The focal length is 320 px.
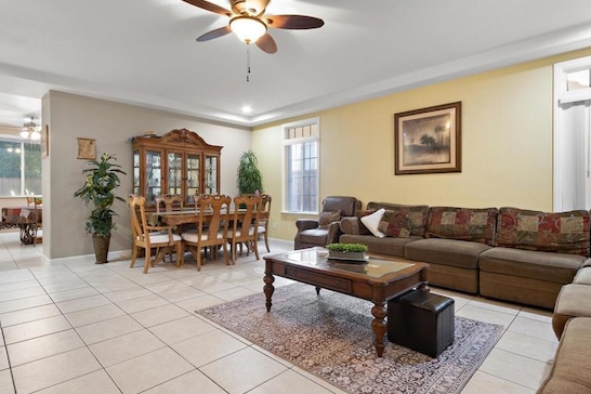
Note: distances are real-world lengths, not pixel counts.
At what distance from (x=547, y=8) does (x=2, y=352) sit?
5.19m

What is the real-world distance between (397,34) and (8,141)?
952cm

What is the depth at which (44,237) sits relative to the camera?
5.08 meters

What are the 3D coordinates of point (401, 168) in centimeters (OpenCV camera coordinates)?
(161, -44, 491)

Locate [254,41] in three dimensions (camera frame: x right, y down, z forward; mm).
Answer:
(-377, -1432, 2941)

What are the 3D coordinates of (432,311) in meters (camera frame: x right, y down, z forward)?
(0.89, 0.75, 2.09)

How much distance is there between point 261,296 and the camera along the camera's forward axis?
333cm

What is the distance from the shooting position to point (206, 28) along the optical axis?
128 inches

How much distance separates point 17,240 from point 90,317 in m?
6.07

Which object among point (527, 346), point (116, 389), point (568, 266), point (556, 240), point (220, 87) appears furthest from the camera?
point (220, 87)

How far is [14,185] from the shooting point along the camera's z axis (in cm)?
799

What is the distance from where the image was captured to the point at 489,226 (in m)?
3.81

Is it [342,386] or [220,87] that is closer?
[342,386]

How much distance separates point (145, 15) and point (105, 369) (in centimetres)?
295

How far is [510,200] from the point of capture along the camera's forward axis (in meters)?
3.98

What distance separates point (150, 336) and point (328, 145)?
438 centimetres

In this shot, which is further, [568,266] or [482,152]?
[482,152]

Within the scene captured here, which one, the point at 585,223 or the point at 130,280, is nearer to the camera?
the point at 585,223

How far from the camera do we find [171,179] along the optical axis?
5.74m

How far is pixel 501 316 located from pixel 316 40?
3272mm

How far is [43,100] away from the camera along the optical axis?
195 inches

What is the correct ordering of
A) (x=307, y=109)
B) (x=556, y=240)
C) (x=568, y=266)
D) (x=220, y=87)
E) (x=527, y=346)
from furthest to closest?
(x=307, y=109) > (x=220, y=87) > (x=556, y=240) > (x=568, y=266) > (x=527, y=346)

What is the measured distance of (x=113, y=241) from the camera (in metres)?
5.28
